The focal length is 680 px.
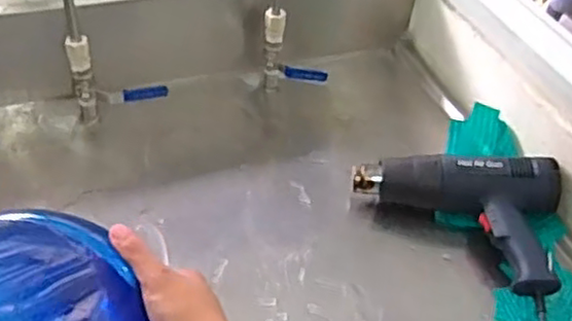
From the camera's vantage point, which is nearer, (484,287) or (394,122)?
(484,287)

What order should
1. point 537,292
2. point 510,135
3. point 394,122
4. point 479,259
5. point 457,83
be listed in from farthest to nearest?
point 394,122 → point 457,83 → point 510,135 → point 479,259 → point 537,292

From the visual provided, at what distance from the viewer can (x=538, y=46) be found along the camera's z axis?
33.89 inches

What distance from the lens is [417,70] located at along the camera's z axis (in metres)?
1.116

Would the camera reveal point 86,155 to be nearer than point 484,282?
No

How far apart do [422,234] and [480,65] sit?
26.8 centimetres

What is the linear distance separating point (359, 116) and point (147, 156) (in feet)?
1.330

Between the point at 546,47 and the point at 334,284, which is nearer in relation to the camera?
the point at 334,284

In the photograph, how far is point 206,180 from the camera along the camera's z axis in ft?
2.879

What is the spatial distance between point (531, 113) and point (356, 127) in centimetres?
35.3

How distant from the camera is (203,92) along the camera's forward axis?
3.286ft

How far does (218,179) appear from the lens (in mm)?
881

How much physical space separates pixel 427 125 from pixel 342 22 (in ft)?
0.763

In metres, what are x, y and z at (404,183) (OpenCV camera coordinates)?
(0.145, 0.028, 0.836)

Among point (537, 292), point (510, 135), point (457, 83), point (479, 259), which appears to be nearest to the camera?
point (537, 292)

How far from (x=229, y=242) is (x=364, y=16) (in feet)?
1.537

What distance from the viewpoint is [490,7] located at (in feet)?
3.022

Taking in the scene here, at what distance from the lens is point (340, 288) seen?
0.766 meters

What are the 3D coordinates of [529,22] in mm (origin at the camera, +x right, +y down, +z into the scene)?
(319, -182, 888)

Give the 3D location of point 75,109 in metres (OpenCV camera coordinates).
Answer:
(-0.286, -0.069, 0.936)

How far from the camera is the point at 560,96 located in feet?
2.706

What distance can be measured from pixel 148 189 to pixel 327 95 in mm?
385

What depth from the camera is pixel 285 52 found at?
1088mm
